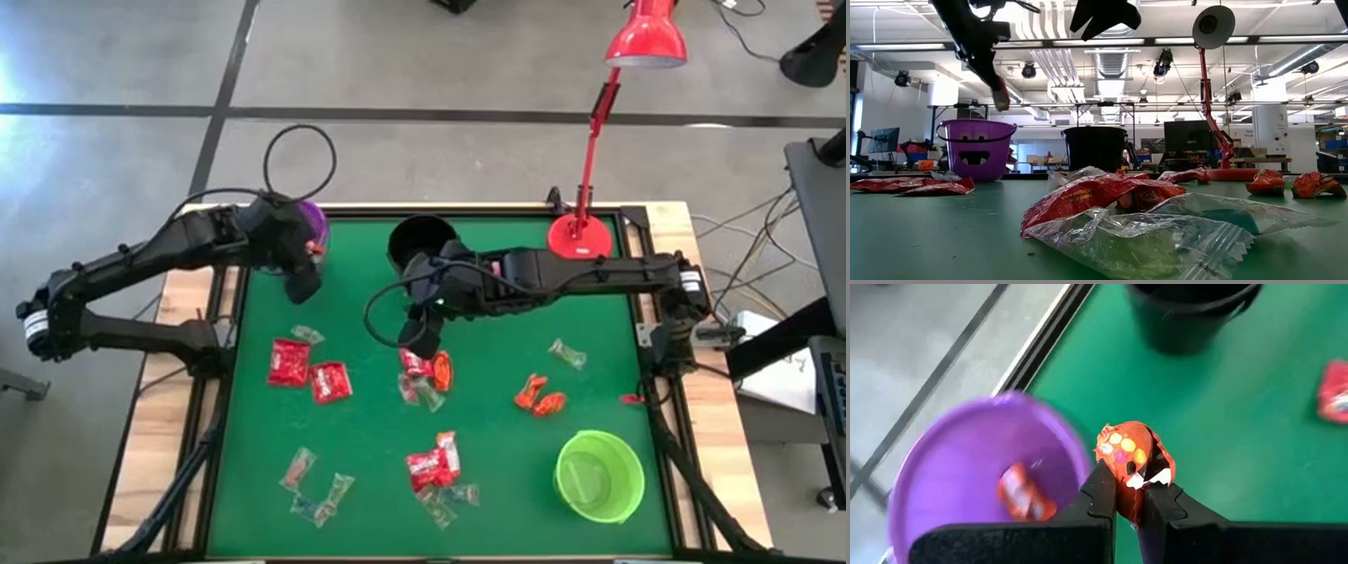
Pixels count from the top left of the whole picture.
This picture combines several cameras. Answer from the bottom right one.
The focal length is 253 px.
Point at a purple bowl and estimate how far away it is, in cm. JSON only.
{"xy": [983, 470], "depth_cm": 27.3}
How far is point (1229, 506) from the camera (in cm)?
27.1
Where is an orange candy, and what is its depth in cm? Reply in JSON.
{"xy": [1127, 452], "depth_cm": 8.9}
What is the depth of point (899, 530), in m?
0.194
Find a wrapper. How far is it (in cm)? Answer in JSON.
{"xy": [1128, 484], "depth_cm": 8.4}
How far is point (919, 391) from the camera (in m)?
1.447
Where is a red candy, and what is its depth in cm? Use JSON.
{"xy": [1023, 494], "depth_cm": 28.7}
